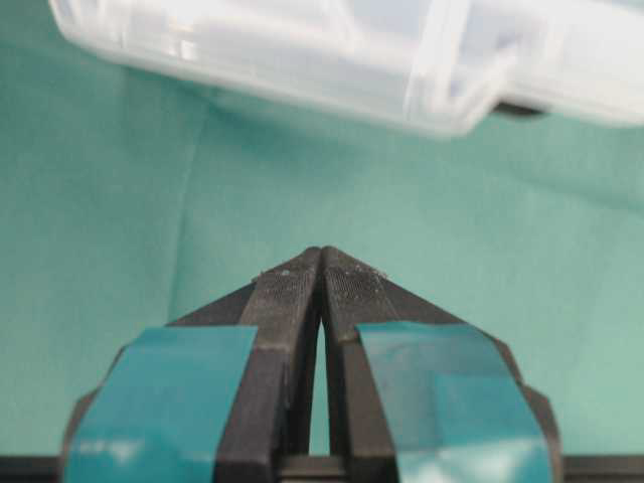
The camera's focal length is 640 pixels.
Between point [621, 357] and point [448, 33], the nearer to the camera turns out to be point [448, 33].
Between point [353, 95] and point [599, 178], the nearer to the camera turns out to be point [353, 95].
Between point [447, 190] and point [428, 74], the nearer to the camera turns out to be point [428, 74].
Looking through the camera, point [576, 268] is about 11.8 in away.
